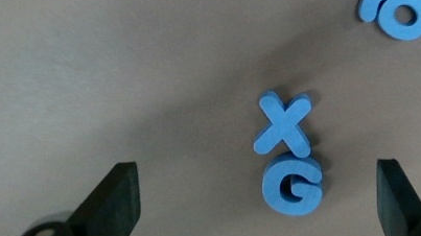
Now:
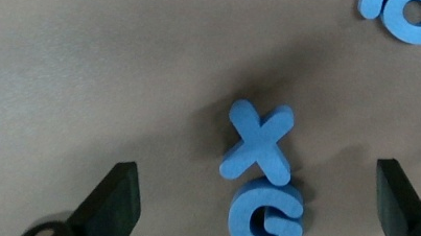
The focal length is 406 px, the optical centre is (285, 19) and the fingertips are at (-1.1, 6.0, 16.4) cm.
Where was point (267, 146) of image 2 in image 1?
[291, 126]
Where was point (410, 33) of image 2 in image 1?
[400, 32]
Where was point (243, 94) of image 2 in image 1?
[267, 83]
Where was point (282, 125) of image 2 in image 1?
[302, 110]
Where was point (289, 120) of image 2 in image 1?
[307, 105]
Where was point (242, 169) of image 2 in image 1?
[272, 146]
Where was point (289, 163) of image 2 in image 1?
[309, 139]
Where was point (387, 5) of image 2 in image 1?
[381, 10]
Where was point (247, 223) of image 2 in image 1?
[277, 189]
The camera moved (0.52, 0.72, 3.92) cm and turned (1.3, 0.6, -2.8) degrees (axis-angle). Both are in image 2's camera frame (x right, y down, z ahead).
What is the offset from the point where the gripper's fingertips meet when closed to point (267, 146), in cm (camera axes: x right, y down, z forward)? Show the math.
In image 1: (291, 126)
Lens distortion: small
Without the rotation = (291, 126) rotated by (-1.3, -0.6, 2.8) degrees = (281, 136)
Shift in x = 281 - 267 = 14 px
Pixels from centre = 281 - 285 = -4 px
Depth = (focal length · move right - pixels from centre · move ahead) / shift = (406 · 0.52 - (-4) · 3.92) / 14 = (211.12 - (-15.68)) / 14 = 226.8 / 14 = 16.2 cm
Right of the camera = (x - centre x) · depth / focal length = (267 - 285) · 16.2 / 406 = -0.7 cm
Down from the camera = (y - centre y) · depth / focal length = (146 - 19) · 16.2 / 406 = 5.1 cm
From the fingertips = (right, down, depth) - fingertips = (-0.7, 5.1, 16.2) - (-1.1, 6.0, 16.4) = (0.4, -0.9, -0.2) cm
Would closing now pinch that exact spot? yes
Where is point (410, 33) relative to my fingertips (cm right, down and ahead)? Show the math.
In image 1: (400, 32)
Lens distortion: small
Without the rotation = (400, 32) rotated by (-1.3, -0.6, 2.8) degrees = (395, 47)
Shift in x = 395 - 410 = -15 px
Pixels from centre = 395 - 285 = 110 px
Depth = (focal length · move right - pixels from centre · move ahead) / shift = (406 · 0.52 - 110 · 3.92) / (-15) = (211.12 - 431.2) / (-15) = -220.08 / (-15) = 14.7 cm
Right of the camera = (x - centre x) · depth / focal length = (410 - 285) · 14.7 / 406 = 4.5 cm
Down from the camera = (y - centre y) · depth / focal length = (33 - 19) · 14.7 / 406 = 0.5 cm
From the fingertips = (right, down, depth) - fingertips = (4.5, 0.5, 14.7) - (-1.1, 6.0, 16.4) = (5.6, -5.5, -1.7) cm
Would closing now pinch that exact spot? no
